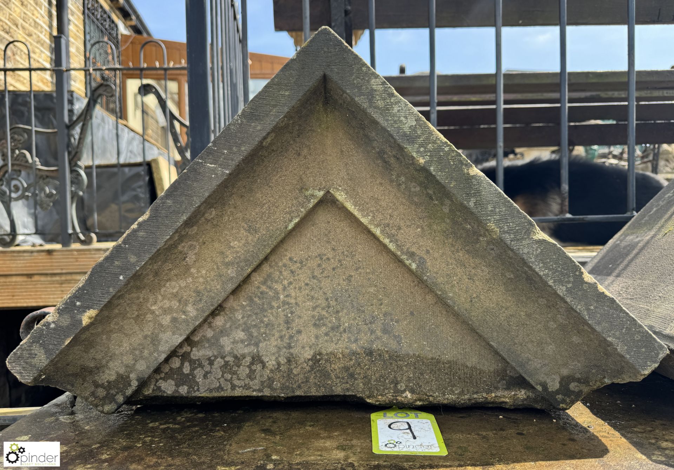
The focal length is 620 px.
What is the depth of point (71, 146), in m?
1.50
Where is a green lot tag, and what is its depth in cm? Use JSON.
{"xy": [405, 433], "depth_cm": 73.3}
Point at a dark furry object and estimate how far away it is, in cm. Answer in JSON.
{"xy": [581, 195], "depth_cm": 161.3}
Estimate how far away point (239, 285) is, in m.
0.77
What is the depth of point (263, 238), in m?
0.76
